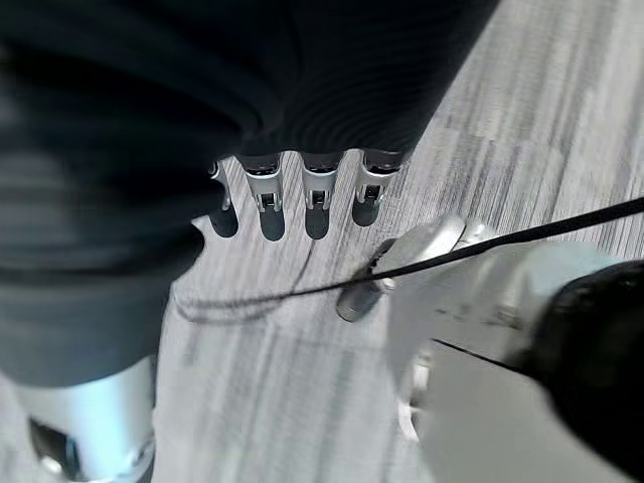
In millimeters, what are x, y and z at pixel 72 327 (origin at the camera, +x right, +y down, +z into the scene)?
(-45, 14, 61)

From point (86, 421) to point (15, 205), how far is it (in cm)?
5.1

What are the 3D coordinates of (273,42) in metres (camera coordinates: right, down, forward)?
(-0.005, -0.033, 0.049)

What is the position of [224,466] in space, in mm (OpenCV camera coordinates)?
(-179, 460, 699)

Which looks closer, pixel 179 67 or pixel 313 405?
pixel 179 67

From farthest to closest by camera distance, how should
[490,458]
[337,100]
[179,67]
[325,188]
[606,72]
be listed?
[606,72] → [325,188] → [490,458] → [337,100] → [179,67]

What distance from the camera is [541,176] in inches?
24.45

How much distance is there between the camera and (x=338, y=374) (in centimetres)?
64.2

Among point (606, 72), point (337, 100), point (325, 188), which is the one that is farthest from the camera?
point (606, 72)

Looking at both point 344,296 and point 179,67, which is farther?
point 344,296

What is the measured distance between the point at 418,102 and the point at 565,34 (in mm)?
809

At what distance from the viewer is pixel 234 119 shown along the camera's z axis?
0.06 m

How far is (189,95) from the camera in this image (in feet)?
0.17

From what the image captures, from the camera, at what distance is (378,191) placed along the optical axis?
139mm

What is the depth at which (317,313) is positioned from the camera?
0.63m

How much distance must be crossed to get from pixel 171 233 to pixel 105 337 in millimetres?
26

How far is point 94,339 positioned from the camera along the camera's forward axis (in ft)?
0.21

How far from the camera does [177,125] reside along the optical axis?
5.3 centimetres

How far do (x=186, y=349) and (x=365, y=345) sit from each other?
1.230 feet

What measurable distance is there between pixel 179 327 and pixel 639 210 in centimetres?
69.7

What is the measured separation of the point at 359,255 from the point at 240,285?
0.25 m

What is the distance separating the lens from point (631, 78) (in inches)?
23.16

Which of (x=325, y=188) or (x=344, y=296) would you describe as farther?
(x=344, y=296)
